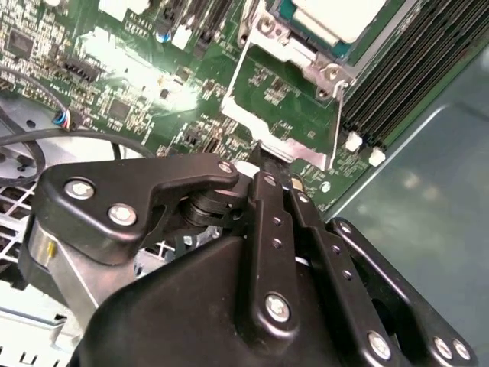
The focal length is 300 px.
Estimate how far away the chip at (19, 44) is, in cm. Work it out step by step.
Real size ≈ 1.2 cm
Edge pixels: (16, 55), (23, 34)
Size in pixels = sqrt((23 - 16)^2 + (55 - 34)^2) = 22 px
Distance = focal length * real size / size in pixels = 300 * 1.2 / 22 = 16.4 cm
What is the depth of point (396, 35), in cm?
16.6
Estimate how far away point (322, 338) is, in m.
0.069
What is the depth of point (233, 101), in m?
0.182
